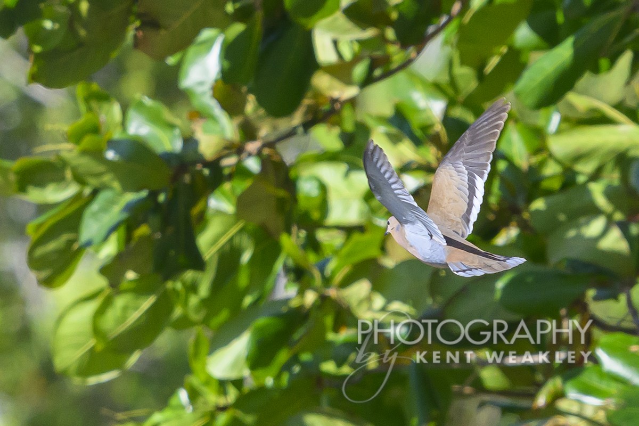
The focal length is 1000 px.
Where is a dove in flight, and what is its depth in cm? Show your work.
Position in the image: (444, 201)
Endpoints: (430, 263), (498, 100)
Size in pixels = sqrt((498 - 430)^2 + (263 - 100)^2) = 177 px
Real size ≈ 26.0 cm
Depth = focal length * real size / size in pixels = 1000 * 26.0 / 177 = 146.9 cm
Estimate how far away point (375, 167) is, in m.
1.39
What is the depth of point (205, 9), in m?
2.35
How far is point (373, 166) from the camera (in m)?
1.39
